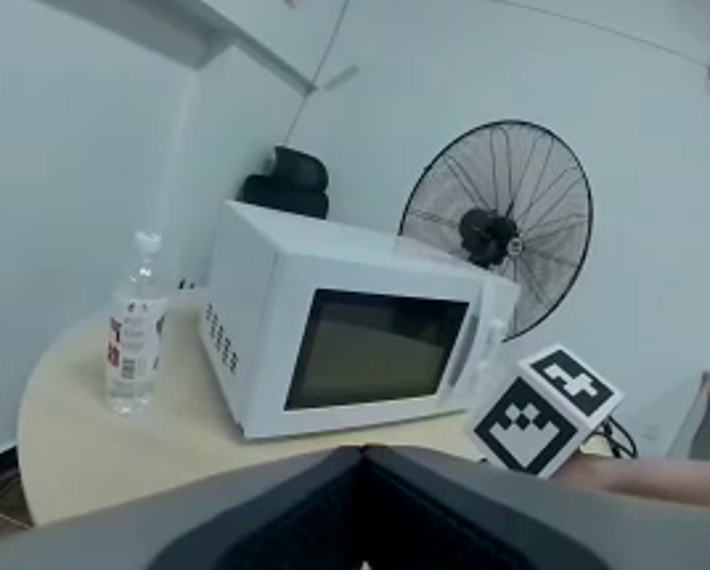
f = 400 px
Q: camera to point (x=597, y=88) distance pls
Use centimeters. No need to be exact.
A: Depth: 153 cm.
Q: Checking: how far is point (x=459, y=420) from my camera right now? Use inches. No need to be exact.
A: I'd say 27 in.
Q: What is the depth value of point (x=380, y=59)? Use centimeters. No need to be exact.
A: I'd say 174 cm.
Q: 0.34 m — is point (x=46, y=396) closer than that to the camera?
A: nope
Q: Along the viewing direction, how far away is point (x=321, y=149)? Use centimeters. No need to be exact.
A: Estimated at 188 cm.
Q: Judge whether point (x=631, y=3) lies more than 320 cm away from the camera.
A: nope
